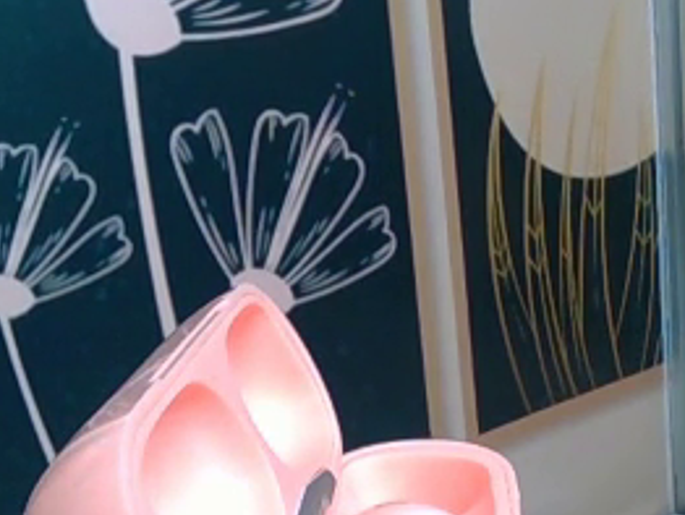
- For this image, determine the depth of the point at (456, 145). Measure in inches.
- 27.1 inches
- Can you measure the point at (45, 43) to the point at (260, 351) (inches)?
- 18.1 inches
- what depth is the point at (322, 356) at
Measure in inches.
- 25.1 inches
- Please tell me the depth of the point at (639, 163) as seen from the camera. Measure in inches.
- 31.5 inches
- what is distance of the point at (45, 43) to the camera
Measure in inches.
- 20.8 inches
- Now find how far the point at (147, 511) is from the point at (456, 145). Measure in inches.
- 24.8 inches
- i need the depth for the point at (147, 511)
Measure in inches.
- 2.8 inches
